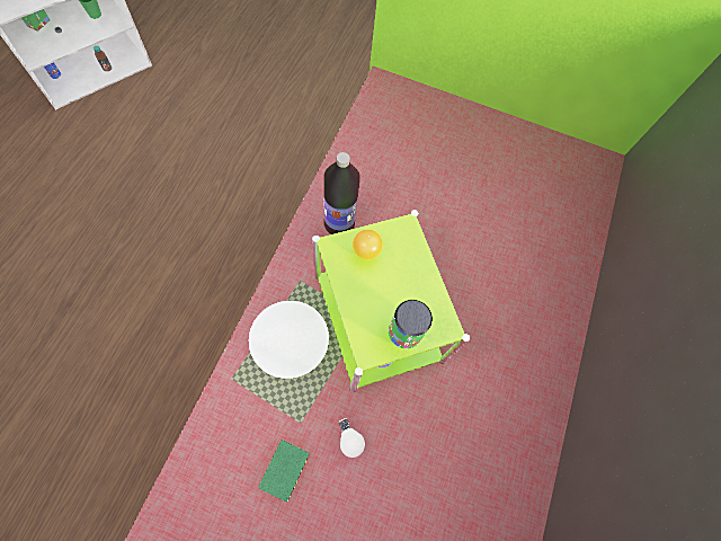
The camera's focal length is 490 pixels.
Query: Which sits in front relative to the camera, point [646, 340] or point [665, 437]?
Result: point [665, 437]
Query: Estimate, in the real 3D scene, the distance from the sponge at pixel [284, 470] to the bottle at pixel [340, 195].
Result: 65.0 cm
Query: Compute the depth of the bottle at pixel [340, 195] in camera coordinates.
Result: 116.7 cm
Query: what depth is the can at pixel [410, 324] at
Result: 92.8 cm
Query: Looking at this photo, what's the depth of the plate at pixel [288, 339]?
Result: 124.3 cm
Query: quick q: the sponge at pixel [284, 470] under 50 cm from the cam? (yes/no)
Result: no
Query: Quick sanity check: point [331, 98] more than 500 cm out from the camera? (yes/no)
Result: no
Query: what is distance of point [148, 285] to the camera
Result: 211.4 cm
